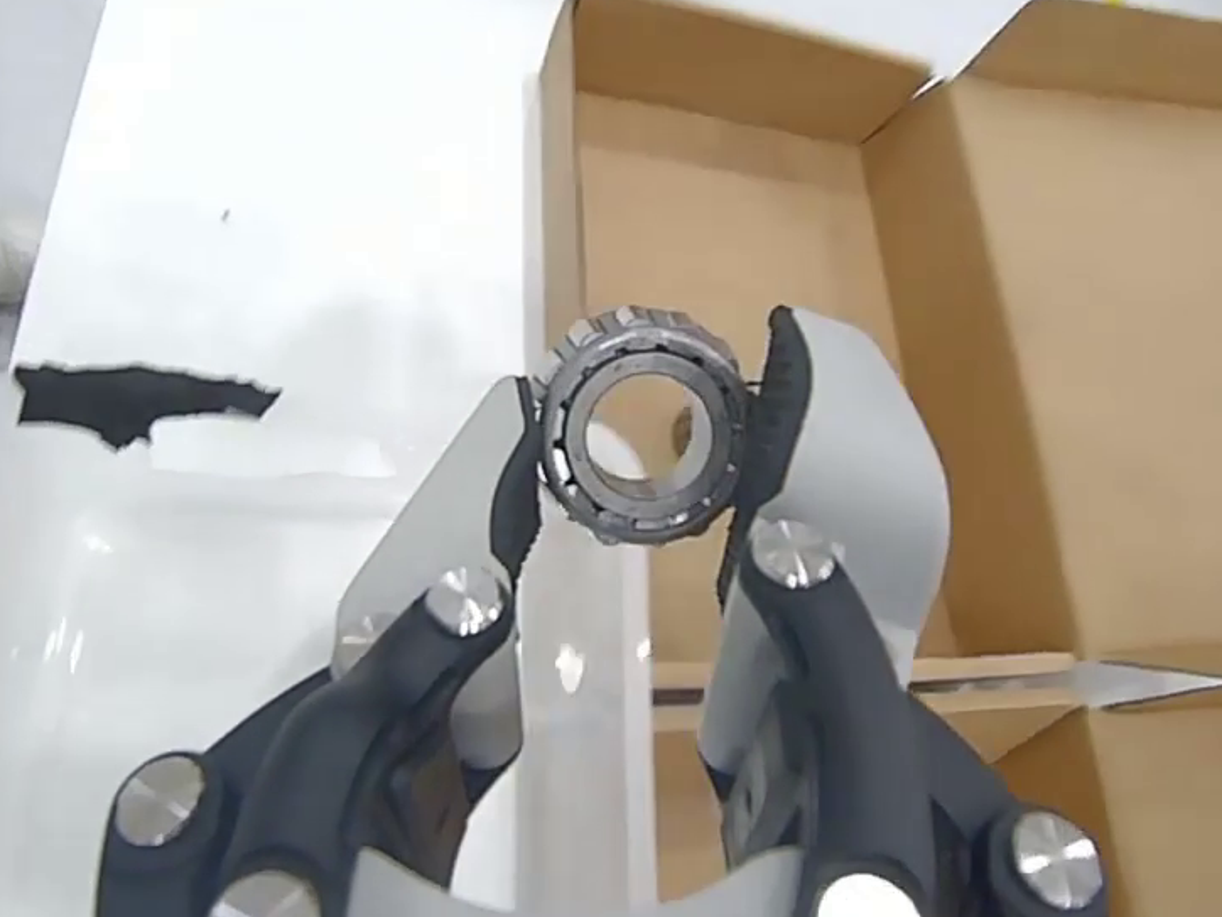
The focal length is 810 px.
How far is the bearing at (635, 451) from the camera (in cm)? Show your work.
Actual size ≈ 3.7 cm
Endpoints: (624, 543), (653, 310)
Size in the image = √((653 − 624)² + (543 − 310)²) = 235 px
Depth = focal length × actual size / size in the image = 810 × 3.7 / 235 = 12.8 cm
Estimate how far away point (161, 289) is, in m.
0.330
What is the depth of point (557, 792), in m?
0.278
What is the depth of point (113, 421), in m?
0.228
